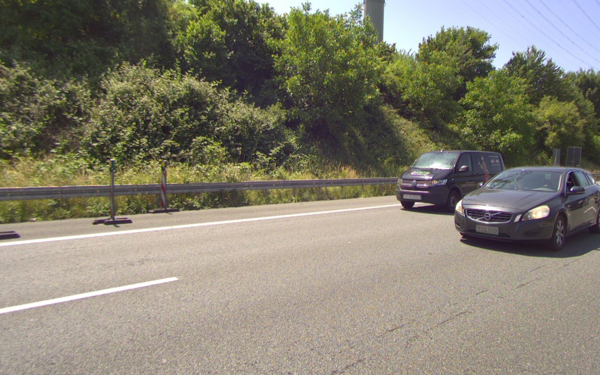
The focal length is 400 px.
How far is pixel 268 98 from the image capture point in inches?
995

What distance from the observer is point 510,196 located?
7111 millimetres

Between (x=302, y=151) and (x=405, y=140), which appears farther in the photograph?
(x=405, y=140)

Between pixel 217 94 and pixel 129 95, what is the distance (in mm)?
4789

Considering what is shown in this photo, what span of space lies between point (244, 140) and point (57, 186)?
8708mm

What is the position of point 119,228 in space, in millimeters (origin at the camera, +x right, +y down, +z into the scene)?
(-3977, 858, 9064)

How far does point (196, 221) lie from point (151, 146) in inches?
265

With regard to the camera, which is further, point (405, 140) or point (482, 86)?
point (482, 86)

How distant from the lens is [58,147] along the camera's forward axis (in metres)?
14.1

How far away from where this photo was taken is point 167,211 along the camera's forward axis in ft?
39.1

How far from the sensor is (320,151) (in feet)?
74.9

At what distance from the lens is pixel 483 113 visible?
118 ft

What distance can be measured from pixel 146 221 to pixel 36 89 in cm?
977

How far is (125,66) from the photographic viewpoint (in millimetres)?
17658

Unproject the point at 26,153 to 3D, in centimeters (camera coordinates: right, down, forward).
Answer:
(-818, -99, 1221)

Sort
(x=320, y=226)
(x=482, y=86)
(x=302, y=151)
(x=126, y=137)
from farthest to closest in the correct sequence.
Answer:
(x=482, y=86)
(x=302, y=151)
(x=126, y=137)
(x=320, y=226)

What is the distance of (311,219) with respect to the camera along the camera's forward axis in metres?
10.4

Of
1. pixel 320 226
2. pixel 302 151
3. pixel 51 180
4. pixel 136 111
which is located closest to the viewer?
pixel 320 226

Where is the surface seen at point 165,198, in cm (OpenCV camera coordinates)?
(-421, 31, 1276)

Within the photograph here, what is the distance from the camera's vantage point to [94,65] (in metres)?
18.8

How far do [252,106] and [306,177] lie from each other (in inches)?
213

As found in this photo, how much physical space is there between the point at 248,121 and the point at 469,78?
3103cm

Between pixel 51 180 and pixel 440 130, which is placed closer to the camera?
pixel 51 180
